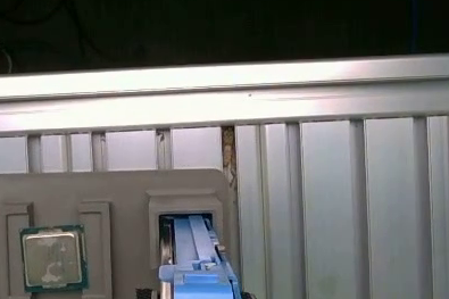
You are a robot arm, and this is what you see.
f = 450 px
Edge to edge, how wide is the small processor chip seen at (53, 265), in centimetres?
approximately 3.5 cm

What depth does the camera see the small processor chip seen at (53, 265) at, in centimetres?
approximately 25.8 cm

